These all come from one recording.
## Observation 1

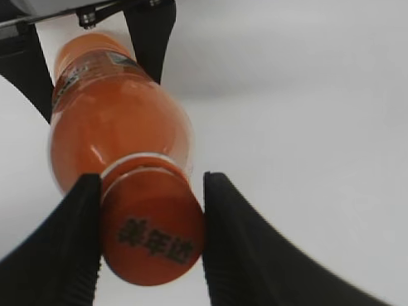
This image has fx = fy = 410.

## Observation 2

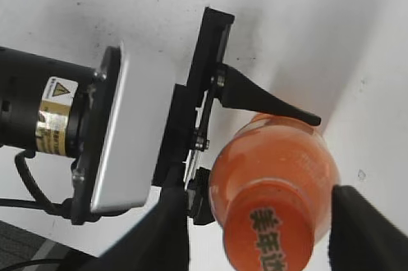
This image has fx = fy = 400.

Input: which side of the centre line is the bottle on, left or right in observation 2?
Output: Right
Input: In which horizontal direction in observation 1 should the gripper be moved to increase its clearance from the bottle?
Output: Right
